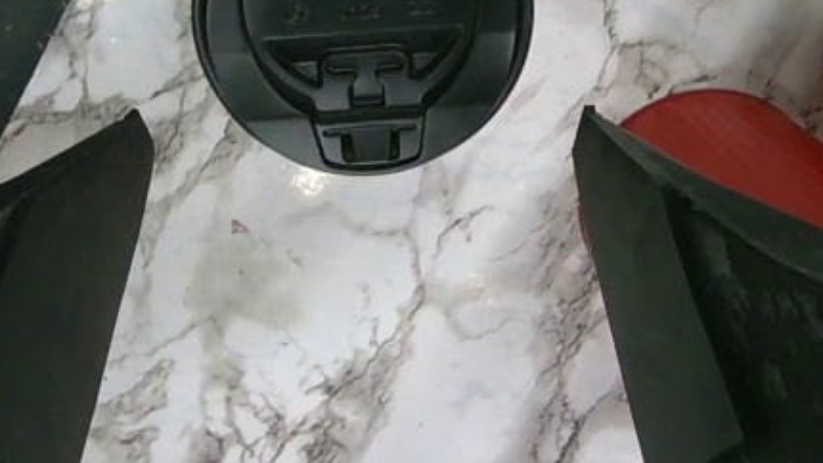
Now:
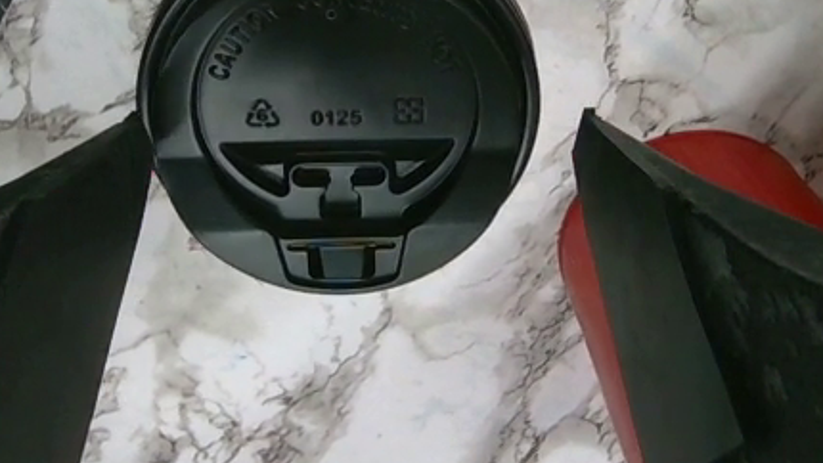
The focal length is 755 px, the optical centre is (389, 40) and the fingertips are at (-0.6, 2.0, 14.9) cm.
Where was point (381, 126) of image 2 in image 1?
[398, 17]
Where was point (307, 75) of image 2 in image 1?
out of view
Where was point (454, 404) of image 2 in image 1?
[492, 387]
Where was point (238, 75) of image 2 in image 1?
out of view
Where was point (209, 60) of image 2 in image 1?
out of view
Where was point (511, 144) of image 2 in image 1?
[510, 31]
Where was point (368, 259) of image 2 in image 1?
[393, 141]
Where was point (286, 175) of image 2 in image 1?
[319, 70]
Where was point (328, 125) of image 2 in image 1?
[353, 18]
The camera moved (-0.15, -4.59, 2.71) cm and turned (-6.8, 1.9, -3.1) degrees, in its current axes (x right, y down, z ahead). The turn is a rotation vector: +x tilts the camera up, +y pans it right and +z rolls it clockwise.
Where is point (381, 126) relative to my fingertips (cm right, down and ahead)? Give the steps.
Match in image 1: (398, 17)
Lens distortion: small
With the camera's turn undone = (398, 17) rotated by (6.8, -1.9, 3.1) degrees = (377, -74)
Parallax in y = -74 - 126 = -200 px
Pixels from centre = -74 - 40 = -114 px
Depth = (focal length × move down - pixels from centre × move ahead) / parallax = (755 × (-4.59) - (-114) × 2.71) / (-200) = (-3465.45 - (-308.94)) / (-200) = -3156.51 / (-200) = 15.8 cm
Right of the camera = (x - centre x) × depth / focal length = (381 - 389) × 15.8 / 755 = -0.2 cm
Down from the camera = (y - centre y) × depth / focal length = (126 - 40) × 15.8 / 755 = 1.8 cm
Offset = (right, down, depth) - fingertips = (-0.2, 1.8, 15.8) - (-0.6, 2.0, 14.9) = (0.4, -0.2, 0.9) cm
Between the fingers? maybe
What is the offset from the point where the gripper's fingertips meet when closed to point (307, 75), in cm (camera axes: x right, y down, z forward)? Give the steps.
Match in image 1: out of view, so can't triangulate
Depth ≈ 15.4 cm
Right of the camera = (x - centre x) × depth / focal length = (307 - 389) × 15.4 / 755 = -1.7 cm
Down from the camera = (y - centre y) × depth / focal length = (75 - 40) × 15.4 / 755 = 0.7 cm
Offset = (right, down, depth) - fingertips = (-1.7, 0.7, 15.4) - (-0.6, 2.0, 14.9) = (-1.1, -1.3, 0.5) cm
Between the fingers? maybe
